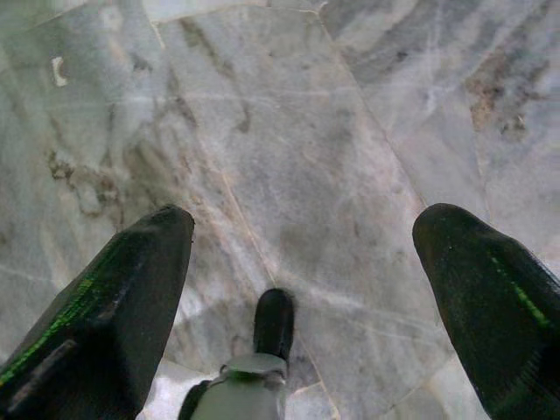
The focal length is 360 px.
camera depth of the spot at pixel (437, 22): 688 mm
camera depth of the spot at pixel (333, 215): 662 mm
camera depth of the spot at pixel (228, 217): 674 mm
